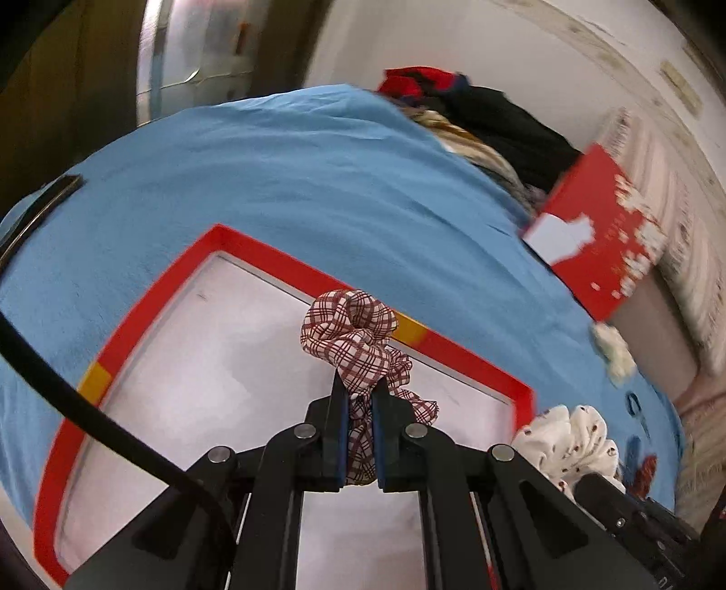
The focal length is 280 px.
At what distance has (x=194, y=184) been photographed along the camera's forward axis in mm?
210

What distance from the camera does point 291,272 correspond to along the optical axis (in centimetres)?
17.4

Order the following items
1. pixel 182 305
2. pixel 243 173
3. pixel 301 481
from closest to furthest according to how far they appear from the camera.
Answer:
pixel 301 481
pixel 182 305
pixel 243 173

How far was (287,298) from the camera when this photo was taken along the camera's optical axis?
18.0cm

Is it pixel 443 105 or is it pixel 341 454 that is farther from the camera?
pixel 443 105

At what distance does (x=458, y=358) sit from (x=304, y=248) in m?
0.143

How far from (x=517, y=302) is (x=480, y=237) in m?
0.101

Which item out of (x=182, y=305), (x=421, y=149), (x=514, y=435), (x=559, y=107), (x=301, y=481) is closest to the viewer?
(x=301, y=481)

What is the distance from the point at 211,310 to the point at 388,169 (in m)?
0.295

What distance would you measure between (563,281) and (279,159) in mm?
469

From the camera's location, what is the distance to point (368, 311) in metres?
0.116

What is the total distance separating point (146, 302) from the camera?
0.122 m

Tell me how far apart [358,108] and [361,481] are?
1.662 feet

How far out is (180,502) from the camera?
0.141ft

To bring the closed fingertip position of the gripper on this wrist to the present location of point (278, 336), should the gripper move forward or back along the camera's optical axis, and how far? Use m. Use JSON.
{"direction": "forward", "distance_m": 0.033}

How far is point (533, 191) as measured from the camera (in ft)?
1.562

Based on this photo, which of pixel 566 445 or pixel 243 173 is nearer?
pixel 566 445

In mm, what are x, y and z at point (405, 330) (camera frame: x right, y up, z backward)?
(29, -17, -178)

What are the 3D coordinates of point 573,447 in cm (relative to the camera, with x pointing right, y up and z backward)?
(11.0, -7.4, -9.8)

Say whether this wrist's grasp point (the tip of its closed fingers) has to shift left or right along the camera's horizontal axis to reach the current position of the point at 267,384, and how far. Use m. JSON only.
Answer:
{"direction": "left", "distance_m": 0.052}

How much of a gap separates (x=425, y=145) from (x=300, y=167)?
0.828 ft

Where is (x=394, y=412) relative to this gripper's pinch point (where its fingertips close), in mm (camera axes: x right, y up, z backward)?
(11, -1, 44)

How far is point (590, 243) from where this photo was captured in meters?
0.341

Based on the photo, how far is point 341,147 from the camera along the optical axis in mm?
341

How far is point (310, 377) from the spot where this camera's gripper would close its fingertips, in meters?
0.041

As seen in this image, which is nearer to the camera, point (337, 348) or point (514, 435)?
point (337, 348)

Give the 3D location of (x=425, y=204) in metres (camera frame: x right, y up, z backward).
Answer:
(0.080, 0.122, -0.325)
